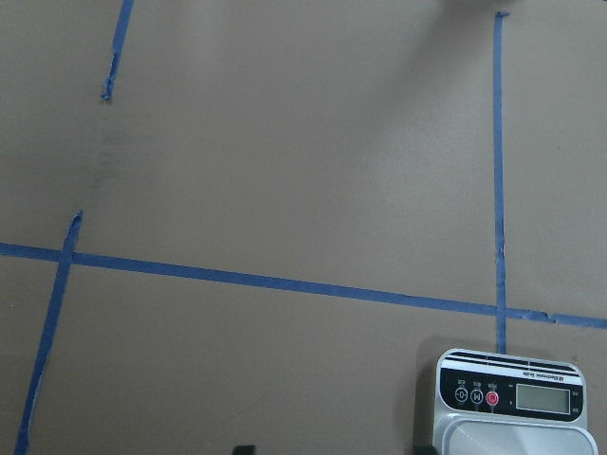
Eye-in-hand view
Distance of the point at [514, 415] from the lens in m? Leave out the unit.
0.388
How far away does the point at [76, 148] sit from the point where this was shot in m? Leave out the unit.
0.393
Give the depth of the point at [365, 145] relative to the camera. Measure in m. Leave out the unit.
0.443
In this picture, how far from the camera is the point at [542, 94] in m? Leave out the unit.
0.496
